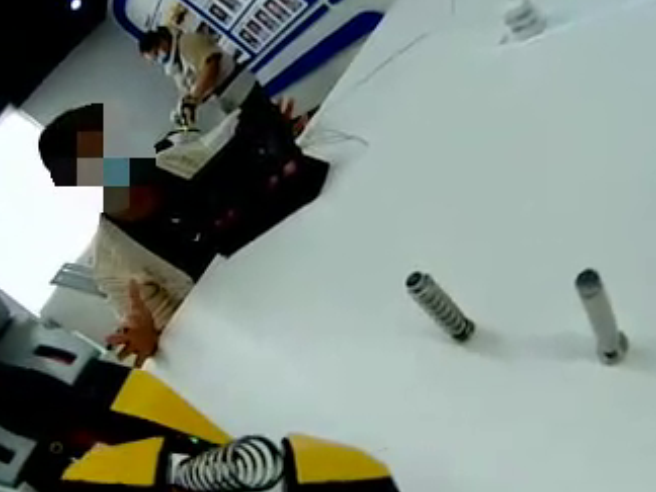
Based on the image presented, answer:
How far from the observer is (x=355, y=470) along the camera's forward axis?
3.25 inches

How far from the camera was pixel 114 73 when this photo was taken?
3987 millimetres

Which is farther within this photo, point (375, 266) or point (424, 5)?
point (424, 5)

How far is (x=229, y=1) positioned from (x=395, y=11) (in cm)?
265.0

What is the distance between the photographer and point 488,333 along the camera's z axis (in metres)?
0.235

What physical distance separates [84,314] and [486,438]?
4.545 m

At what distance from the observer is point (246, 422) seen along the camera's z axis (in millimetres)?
345

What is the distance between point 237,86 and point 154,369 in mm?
2172

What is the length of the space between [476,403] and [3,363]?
234mm

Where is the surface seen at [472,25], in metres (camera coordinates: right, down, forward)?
(0.219, -0.300, 0.518)

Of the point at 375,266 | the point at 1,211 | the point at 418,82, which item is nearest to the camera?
the point at 375,266

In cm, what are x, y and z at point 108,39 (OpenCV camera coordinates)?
(-236.9, -238.4, 393.7)

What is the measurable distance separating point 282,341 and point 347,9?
275.3cm

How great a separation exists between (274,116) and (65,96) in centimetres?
440.2

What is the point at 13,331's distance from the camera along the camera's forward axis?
0.504ft

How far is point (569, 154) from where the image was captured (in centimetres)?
26.4

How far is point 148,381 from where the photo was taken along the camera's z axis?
0.445ft

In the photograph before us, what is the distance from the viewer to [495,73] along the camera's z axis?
40.4 centimetres

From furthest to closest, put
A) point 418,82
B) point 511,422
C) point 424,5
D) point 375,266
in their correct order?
point 424,5
point 418,82
point 375,266
point 511,422

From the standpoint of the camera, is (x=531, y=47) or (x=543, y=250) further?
(x=531, y=47)

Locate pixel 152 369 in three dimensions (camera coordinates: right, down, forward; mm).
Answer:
(-263, 194, 596)

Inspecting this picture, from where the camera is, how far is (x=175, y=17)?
3433 mm

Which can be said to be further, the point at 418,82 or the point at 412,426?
the point at 418,82
